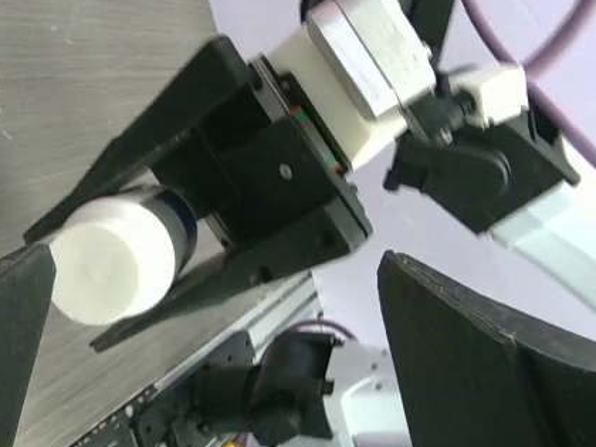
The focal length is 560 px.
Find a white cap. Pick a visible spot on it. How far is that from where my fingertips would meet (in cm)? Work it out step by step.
Where the fingertips would meet: at (213, 261), depth ≈ 14.9 cm
White cap: at (112, 251), depth ≈ 20.0 cm
Ahead = object depth - fingertip depth = 20.0 - 14.9 = 5.1 cm
Right of the fingertips ≈ -3.7 cm
Down from the fingertips ≈ 0.2 cm
Distance = √(ahead² + right² + down²) = √(5.1² + (-3.7)² + 0.2²) = 6.3 cm
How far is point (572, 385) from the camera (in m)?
0.069
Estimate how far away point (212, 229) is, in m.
0.290
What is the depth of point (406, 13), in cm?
25.6
